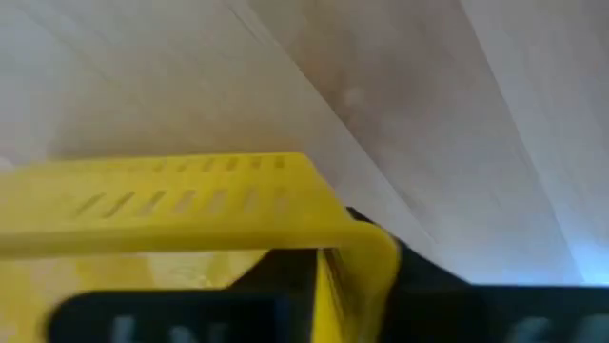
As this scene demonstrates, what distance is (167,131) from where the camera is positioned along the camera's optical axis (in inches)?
3.91

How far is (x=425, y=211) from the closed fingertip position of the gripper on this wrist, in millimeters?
41

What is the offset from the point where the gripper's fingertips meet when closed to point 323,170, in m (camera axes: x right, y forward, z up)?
(-0.004, 0.001, 0.019)

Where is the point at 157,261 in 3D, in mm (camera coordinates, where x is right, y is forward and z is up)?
(-62, 129, -38)

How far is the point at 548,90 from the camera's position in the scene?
0.325 feet

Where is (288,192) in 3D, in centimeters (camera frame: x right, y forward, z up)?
(-0.5, 9.2, -0.6)

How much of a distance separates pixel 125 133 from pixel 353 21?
3.10 inches

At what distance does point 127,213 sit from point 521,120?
0.125m

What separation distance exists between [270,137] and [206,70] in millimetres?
28

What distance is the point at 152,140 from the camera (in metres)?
0.101

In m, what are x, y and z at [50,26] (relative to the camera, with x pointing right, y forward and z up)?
(-0.068, 0.082, 0.039)

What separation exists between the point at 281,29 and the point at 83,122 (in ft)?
0.224

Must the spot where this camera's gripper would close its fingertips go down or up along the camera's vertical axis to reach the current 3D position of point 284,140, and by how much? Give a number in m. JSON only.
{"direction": "up", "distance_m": 0.029}

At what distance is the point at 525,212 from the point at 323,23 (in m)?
0.117

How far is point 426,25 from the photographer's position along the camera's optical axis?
0.287 ft

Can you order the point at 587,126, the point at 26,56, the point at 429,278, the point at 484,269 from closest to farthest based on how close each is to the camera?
1. the point at 429,278
2. the point at 26,56
3. the point at 587,126
4. the point at 484,269

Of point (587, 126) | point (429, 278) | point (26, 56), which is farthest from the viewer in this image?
point (587, 126)

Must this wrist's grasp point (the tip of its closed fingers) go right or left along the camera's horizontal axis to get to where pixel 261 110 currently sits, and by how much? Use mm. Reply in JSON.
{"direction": "left", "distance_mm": 24}

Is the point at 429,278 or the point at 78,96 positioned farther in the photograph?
the point at 78,96

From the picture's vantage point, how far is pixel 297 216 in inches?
3.21

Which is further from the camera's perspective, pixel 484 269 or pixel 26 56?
pixel 484 269

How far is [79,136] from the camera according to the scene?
0.323ft

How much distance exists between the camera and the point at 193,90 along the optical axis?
93mm

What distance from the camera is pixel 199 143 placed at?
0.102 metres

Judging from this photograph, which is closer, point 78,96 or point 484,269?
point 78,96

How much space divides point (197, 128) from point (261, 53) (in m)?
0.032

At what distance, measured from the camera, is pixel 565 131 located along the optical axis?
0.107 m
